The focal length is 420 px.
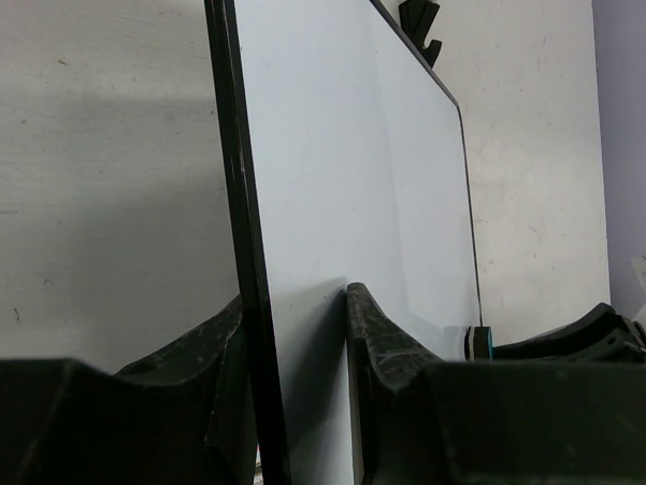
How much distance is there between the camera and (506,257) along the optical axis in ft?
1.708

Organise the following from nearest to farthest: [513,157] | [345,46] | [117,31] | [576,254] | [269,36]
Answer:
[269,36] < [345,46] < [117,31] < [513,157] < [576,254]

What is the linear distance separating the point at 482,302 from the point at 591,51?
0.495 meters

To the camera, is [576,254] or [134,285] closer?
[134,285]

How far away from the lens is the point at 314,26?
141mm

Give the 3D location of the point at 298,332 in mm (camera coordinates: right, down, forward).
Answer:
(-7, 24, 114)

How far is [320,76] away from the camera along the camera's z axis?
14.2 cm

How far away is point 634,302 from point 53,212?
829 mm

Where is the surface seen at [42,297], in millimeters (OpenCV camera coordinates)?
(-162, 32, 242)

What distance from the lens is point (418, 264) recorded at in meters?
0.245

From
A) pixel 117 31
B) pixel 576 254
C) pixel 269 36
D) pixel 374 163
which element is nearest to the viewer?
pixel 269 36

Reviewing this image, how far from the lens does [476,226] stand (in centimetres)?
48.6

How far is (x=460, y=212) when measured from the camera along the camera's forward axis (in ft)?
1.326

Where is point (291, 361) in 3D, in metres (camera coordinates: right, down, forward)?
(-0.008, 0.031, 0.110)

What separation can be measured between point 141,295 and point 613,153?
777 millimetres

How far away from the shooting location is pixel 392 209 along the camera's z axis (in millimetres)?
204

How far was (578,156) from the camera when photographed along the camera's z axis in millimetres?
641

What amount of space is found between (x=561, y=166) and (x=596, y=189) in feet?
0.388

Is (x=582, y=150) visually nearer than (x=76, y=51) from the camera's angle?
No

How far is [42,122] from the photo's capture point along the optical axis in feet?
0.800

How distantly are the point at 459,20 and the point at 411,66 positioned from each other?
27.3 cm

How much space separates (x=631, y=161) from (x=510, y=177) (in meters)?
0.329

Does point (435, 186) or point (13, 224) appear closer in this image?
point (13, 224)
